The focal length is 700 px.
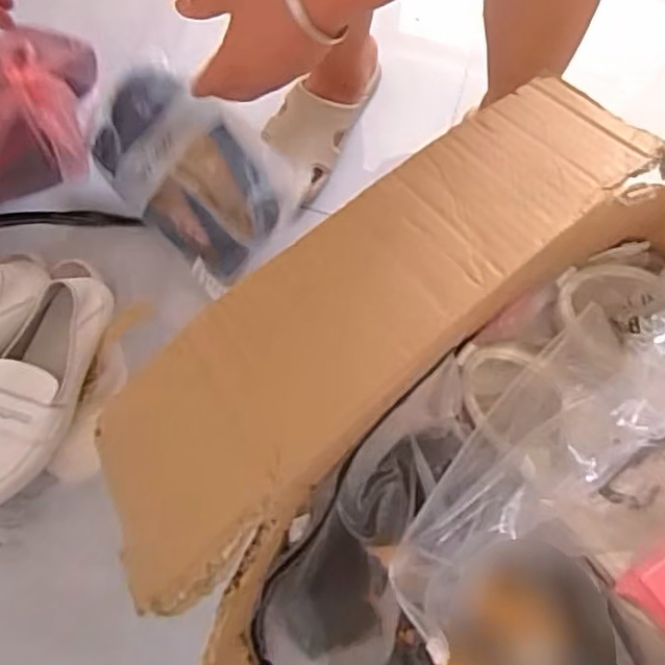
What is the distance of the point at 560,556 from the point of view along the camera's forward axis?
537mm

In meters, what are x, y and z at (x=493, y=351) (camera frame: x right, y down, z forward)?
(0.123, 0.008, 0.541)

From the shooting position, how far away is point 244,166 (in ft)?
2.67

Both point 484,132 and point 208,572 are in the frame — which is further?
point 484,132

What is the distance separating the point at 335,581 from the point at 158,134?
0.52m

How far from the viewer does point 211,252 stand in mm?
845

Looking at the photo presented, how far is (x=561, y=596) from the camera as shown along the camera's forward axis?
0.54 meters

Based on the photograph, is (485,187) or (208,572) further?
(485,187)

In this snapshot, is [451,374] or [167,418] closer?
[167,418]

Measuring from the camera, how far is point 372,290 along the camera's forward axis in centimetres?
41.6

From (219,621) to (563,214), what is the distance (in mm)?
285

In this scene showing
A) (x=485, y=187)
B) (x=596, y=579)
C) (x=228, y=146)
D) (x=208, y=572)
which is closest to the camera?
(x=208, y=572)

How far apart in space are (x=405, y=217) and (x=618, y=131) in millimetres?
156

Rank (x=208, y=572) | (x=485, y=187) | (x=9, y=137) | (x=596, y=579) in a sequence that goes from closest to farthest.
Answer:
(x=208, y=572)
(x=485, y=187)
(x=596, y=579)
(x=9, y=137)

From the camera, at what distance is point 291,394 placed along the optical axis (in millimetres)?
404

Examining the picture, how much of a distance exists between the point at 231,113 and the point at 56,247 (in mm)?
283

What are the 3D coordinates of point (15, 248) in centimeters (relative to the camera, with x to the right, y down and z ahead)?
(-38.7, -11.4, 87.7)

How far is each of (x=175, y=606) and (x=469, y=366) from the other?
0.853ft

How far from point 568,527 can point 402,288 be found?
0.737ft

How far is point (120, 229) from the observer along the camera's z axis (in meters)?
0.91

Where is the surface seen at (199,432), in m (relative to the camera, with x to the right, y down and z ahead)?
(-0.072, 0.048, 0.415)

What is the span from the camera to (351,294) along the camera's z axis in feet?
1.37

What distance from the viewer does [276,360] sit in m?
0.41
